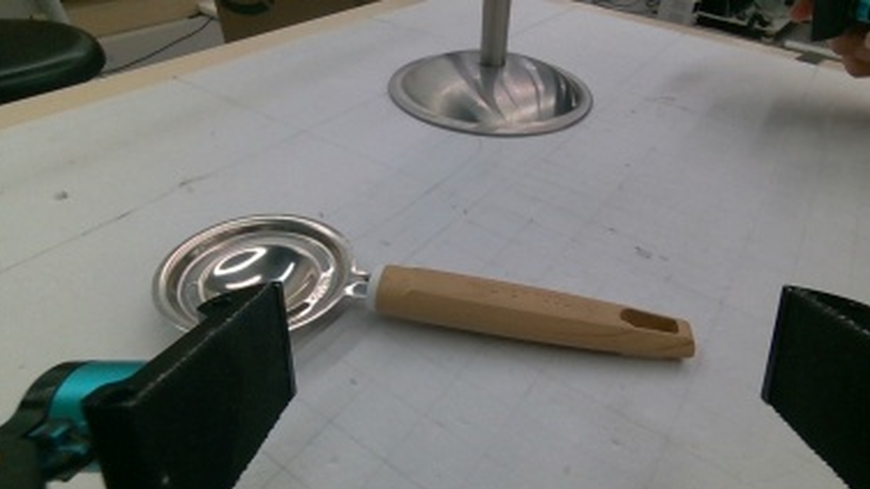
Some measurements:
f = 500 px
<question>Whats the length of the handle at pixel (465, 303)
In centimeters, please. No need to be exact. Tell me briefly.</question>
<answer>The estimate for the length of the handle at pixel (465, 303) is 12 cm.</answer>
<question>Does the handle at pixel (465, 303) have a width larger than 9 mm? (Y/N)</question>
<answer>Y.</answer>
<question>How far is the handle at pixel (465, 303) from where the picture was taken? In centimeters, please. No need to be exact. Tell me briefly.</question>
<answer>Relative to the camera, the handle at pixel (465, 303) sits at a depth of 18 cm.</answer>
